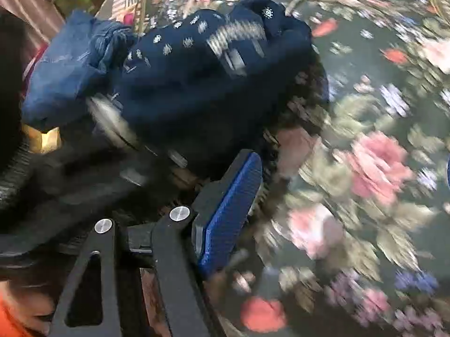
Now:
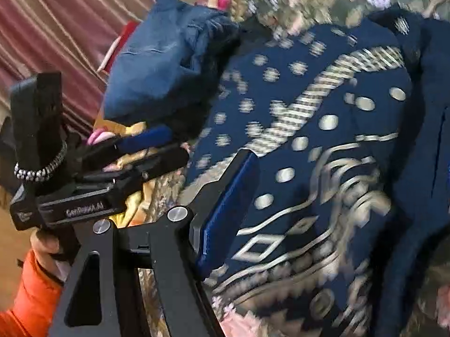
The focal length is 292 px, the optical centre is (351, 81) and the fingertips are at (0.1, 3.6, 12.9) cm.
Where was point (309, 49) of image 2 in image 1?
[195, 27]
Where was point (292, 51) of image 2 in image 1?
[182, 29]
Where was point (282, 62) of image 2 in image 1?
[175, 39]
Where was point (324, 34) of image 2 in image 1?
[206, 16]
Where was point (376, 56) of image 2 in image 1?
[244, 29]
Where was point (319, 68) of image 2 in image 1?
[202, 40]
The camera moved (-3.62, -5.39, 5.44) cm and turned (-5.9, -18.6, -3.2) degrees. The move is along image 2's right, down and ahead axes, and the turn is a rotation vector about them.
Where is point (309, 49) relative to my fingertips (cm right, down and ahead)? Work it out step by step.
Same point in image 1: (195, 27)
Lens distortion: too large to triangulate
Depth by eye ≈ 19.6 cm
Right of the camera = (x - centre x) × depth / focal length = (309 - 351) × 19.6 / 292 = -2.8 cm
Down from the camera = (y - centre y) × depth / focal length = (49 - 81) × 19.6 / 292 = -2.1 cm
From the fingertips = (right, down, depth) - fingertips = (-2.8, -2.1, 19.6) - (0.1, 3.6, 12.9) = (-2.9, -5.7, 6.7) cm
Would closing now pinch that exact spot? no
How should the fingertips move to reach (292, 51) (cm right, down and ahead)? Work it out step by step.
Same point in image 1: (182, 29)
Lens distortion: too large to triangulate
Depth by eye ≈ 20.1 cm
Right of the camera = (x - centre x) × depth / focal length = (292 - 351) × 20.1 / 292 = -4.1 cm
Down from the camera = (y - centre y) × depth / focal length = (51 - 81) × 20.1 / 292 = -2.1 cm
From the fingertips = (right, down, depth) - fingertips = (-4.1, -2.1, 20.1) - (0.1, 3.6, 12.9) = (-4.2, -5.7, 7.2) cm
Would closing now pinch that exact spot? no
